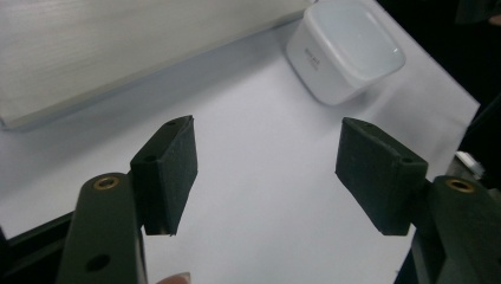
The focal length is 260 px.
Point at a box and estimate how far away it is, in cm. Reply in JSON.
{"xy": [345, 50], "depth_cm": 27.5}
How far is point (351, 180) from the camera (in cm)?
10.2
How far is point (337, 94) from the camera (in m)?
0.29
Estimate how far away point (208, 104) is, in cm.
26.3
